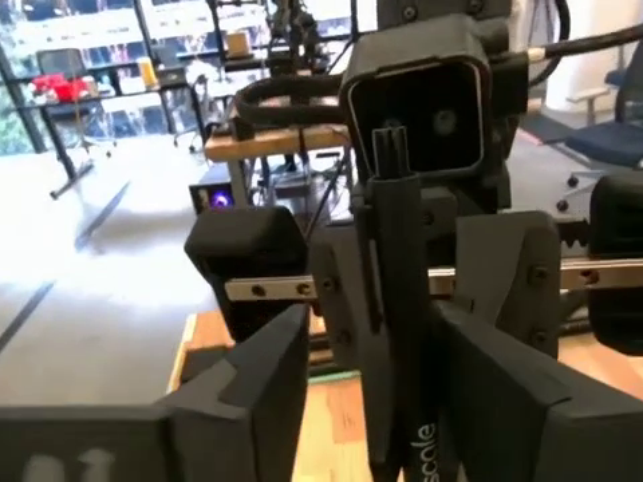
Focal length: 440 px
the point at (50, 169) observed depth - 374 cm
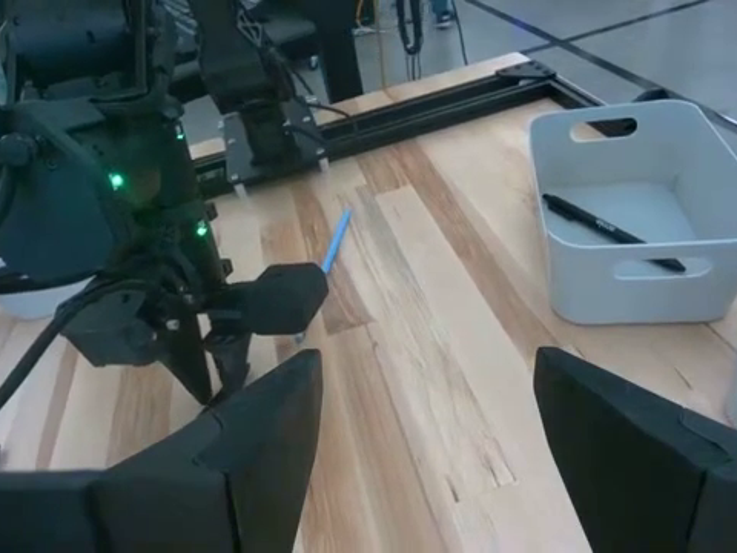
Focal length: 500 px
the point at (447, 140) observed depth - 60 cm
